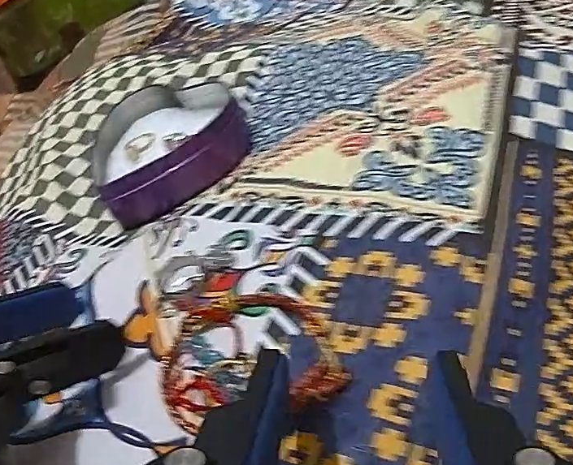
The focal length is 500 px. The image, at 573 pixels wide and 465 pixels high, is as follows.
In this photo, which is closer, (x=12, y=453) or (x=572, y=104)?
(x=12, y=453)

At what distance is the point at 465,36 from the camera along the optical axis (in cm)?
28.2

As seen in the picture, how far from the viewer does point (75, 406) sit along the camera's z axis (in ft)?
0.520

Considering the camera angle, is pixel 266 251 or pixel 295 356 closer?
pixel 295 356

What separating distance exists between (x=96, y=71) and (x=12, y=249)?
0.210m

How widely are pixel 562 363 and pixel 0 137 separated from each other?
105.6cm

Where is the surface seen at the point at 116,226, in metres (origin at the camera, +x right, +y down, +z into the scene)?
(-0.104, -0.004, 0.295)

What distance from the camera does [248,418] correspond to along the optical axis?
3.74 inches

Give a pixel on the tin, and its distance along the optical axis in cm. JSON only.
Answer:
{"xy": [173, 160], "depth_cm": 26.8}

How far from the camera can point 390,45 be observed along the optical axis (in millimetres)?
327

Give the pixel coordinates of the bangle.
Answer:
[249,355]

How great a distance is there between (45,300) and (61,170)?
0.609ft

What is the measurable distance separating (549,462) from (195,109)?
0.287 m

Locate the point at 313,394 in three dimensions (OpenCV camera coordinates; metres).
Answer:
(0.007, 0.047, 0.142)

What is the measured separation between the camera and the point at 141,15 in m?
1.070

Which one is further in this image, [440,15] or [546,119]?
[440,15]

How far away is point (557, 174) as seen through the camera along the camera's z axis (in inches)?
7.89

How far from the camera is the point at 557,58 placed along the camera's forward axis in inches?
9.36

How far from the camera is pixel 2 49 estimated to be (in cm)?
157.0
